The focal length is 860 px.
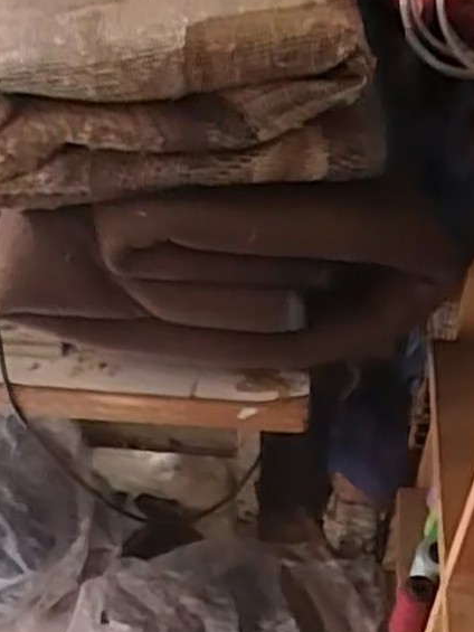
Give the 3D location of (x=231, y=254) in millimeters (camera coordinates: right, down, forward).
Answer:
(-5, -56, 778)

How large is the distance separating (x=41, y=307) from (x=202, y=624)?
71.2 cm

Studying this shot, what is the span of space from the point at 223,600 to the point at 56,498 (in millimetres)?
310

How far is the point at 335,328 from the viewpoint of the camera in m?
0.869

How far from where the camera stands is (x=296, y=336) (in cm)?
87.4

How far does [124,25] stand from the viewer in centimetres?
68.7

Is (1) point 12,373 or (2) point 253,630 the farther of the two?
(2) point 253,630

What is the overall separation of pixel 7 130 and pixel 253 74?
206 mm

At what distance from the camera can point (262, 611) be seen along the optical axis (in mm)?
1310

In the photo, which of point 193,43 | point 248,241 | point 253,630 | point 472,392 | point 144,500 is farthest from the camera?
point 144,500

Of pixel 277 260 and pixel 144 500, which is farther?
pixel 144 500

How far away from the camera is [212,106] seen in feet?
2.284

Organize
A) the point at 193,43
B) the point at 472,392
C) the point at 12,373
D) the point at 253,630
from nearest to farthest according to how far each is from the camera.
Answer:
the point at 193,43, the point at 12,373, the point at 472,392, the point at 253,630

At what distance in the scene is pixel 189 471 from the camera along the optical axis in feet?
5.296

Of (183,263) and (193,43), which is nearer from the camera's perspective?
(193,43)

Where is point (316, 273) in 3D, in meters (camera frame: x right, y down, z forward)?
(0.075, -0.040, 0.815)

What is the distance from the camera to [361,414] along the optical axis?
1.402 metres

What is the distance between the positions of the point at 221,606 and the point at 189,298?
67.3cm

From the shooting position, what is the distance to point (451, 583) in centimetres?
80.7

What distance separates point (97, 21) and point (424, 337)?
23.81 inches

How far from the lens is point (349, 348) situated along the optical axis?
0.894 metres

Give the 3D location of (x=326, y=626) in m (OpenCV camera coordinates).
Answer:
(0.133, 0.463, 1.302)

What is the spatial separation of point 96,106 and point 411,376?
658 millimetres
